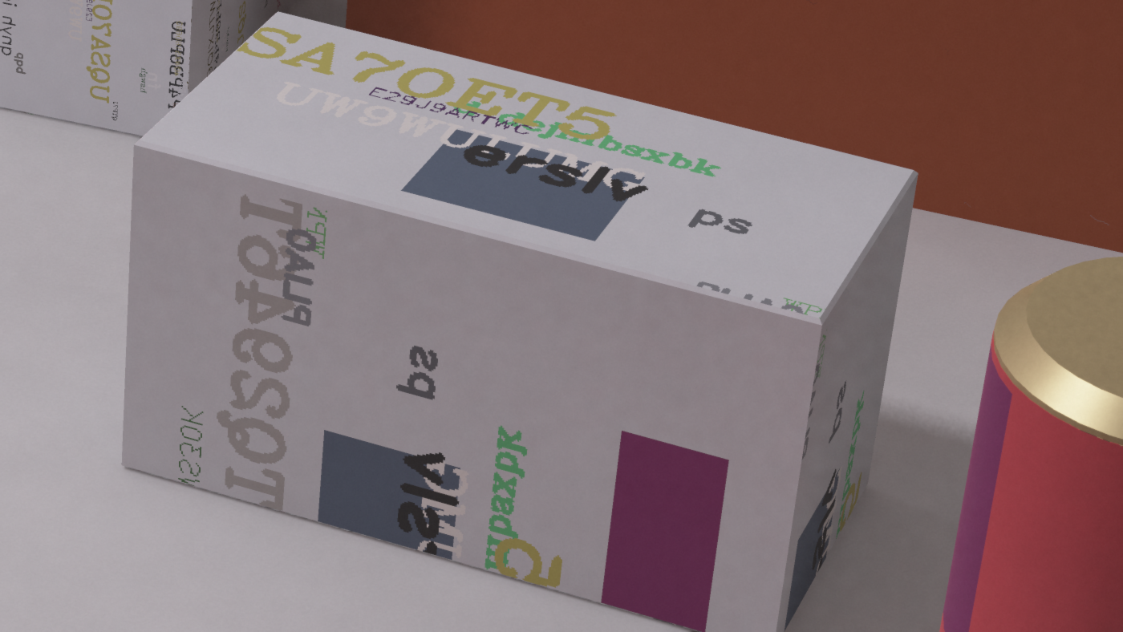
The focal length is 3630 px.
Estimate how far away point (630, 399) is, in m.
0.66
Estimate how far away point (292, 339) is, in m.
0.68
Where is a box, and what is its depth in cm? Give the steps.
Pixel: (512, 322)
Opposite edges: (131, 232), (877, 418)
Size in pixels = √((877 - 131)² + (418 - 232)²) = 769 px
True size ≈ 15.1 cm
Depth = focal length × true size / size in pixels = 3630 × 15.1 / 769 = 71.3 cm
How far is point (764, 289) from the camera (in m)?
0.65
